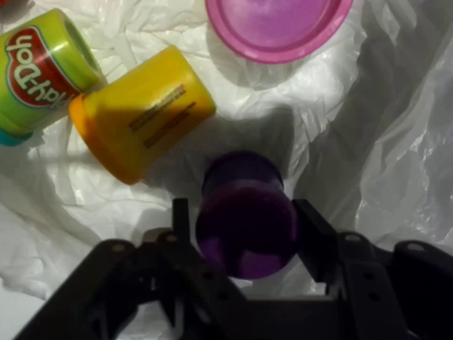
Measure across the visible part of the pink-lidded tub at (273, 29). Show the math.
True size ≈ 4.2 cm
Edge pixels: (215, 31), (335, 31)
Apparent size = 335 − 215 = 120 px
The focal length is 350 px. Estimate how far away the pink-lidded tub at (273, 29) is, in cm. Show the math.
Depth = focal length × true size / apparent size = 350 × 4.2 / 120 = 12.2 cm
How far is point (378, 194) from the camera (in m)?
0.165
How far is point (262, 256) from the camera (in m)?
0.147
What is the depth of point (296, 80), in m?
0.178
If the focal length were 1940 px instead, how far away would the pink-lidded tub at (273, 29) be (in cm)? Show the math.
Depth = focal length × true size / apparent size = 1940 × 4.2 / 120 = 67.9 cm
